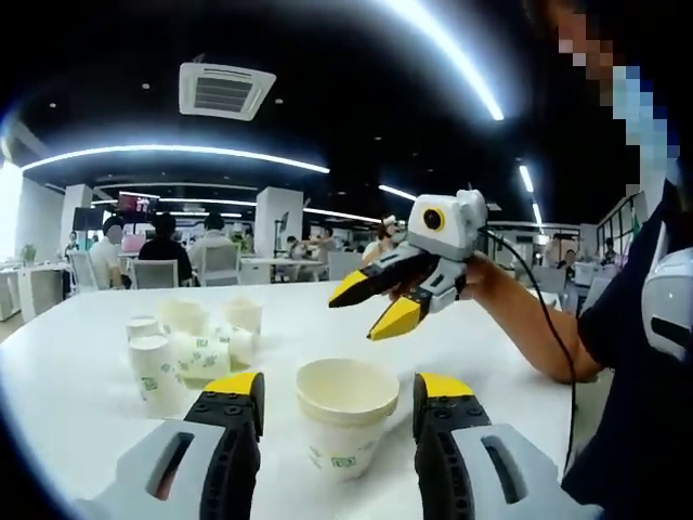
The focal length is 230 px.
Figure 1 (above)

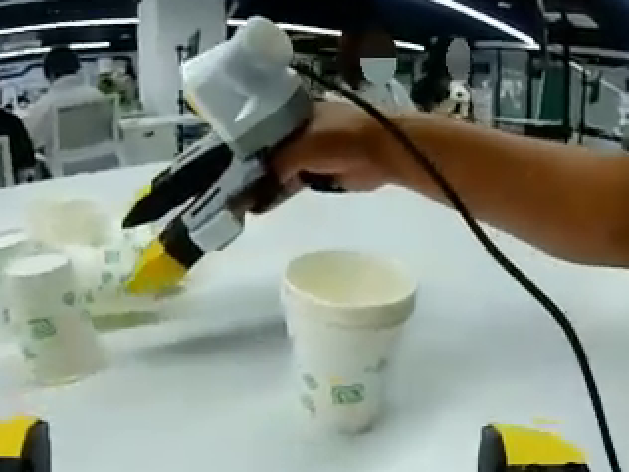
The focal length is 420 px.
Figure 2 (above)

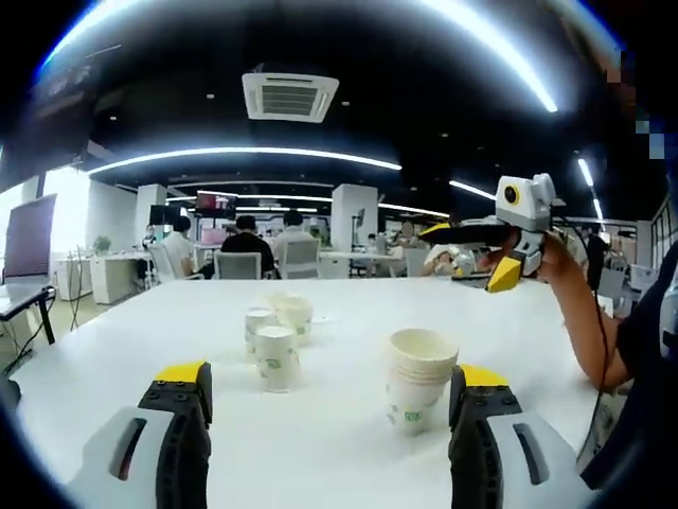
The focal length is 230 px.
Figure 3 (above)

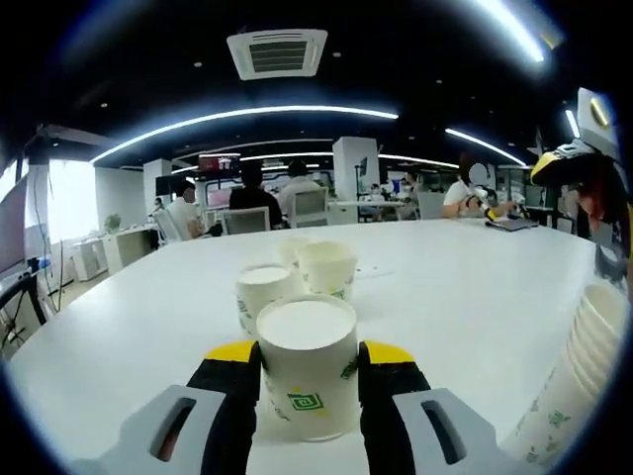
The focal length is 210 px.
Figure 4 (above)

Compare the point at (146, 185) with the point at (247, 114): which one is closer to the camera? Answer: point at (247, 114)
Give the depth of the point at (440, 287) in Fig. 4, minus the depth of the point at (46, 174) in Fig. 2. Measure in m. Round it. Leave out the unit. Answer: -1.8
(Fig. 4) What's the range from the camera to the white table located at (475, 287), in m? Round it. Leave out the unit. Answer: 0.3
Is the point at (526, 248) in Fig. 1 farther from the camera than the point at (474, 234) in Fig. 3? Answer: Yes.
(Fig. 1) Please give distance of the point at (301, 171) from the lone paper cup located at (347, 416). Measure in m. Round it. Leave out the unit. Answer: 4.8
